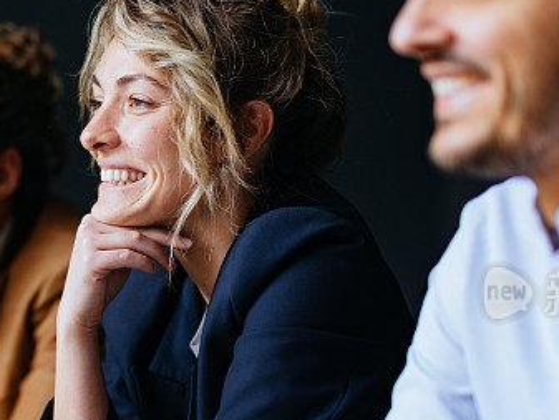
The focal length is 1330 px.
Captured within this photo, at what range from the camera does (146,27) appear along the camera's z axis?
2016 millimetres

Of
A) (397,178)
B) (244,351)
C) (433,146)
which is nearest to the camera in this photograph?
(433,146)

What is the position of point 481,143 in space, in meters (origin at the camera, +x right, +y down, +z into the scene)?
(0.18, -0.06, 1.21)

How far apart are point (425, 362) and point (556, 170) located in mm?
297

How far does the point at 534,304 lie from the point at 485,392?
0.10 m

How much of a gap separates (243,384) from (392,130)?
9.17 feet

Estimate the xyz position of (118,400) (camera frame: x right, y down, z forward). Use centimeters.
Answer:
(-25, 30, 205)

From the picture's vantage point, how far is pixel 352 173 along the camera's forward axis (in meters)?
4.36

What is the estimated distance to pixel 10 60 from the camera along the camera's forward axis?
127 inches

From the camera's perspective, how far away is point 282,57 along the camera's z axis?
2082 millimetres

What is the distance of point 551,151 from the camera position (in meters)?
1.21

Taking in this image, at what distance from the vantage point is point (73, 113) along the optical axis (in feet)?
13.8

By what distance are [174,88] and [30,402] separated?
0.77 m

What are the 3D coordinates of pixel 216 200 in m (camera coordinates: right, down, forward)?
(-0.09, -0.01, 2.00)

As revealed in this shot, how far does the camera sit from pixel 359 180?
14.3 ft

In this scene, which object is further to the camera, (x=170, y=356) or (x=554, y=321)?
(x=170, y=356)

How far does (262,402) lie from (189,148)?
46 centimetres

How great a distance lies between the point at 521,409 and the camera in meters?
1.27

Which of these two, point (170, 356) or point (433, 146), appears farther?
point (170, 356)

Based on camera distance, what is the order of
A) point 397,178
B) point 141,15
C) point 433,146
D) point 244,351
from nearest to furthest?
point 433,146 < point 244,351 < point 141,15 < point 397,178

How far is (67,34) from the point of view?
13.7ft

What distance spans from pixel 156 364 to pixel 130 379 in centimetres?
5

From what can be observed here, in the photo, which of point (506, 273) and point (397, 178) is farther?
point (397, 178)
